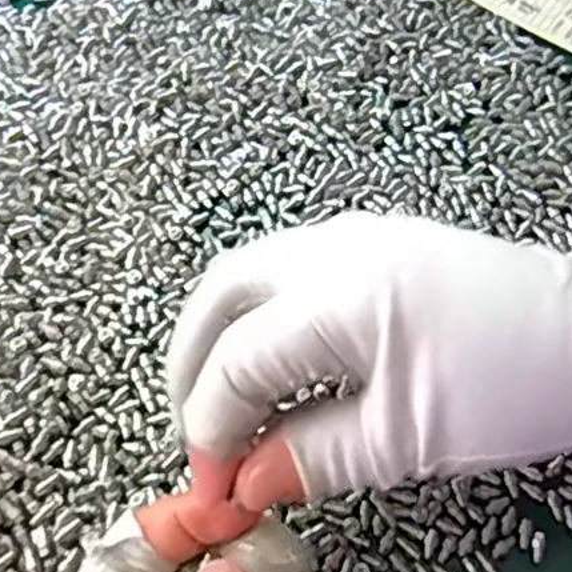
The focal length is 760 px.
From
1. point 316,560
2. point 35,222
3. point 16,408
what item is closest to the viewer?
point 316,560

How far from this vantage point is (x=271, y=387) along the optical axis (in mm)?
192

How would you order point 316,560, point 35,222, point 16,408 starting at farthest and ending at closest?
point 35,222, point 16,408, point 316,560

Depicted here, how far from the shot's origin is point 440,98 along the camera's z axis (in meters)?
0.355

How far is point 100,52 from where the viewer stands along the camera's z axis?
381mm

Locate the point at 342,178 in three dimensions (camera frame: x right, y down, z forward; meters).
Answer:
(0.026, -0.049, 0.340)

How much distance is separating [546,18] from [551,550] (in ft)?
0.844

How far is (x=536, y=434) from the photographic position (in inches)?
7.52

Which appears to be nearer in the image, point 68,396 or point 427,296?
point 427,296

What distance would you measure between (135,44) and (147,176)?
81 mm

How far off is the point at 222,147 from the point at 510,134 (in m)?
0.134

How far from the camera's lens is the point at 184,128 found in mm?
354

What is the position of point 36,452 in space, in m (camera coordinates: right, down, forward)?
(-0.088, 0.058, 0.289)

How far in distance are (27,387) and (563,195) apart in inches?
9.12

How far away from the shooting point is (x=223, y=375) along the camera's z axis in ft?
0.638

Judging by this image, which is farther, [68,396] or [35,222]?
[35,222]

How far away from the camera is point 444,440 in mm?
193

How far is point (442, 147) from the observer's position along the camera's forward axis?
0.343 metres

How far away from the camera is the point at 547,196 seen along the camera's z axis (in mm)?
325

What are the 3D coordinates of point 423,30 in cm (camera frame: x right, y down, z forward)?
(6.9, -12.9, 36.9)

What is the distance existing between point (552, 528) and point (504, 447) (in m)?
0.094

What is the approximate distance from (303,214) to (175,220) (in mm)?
55
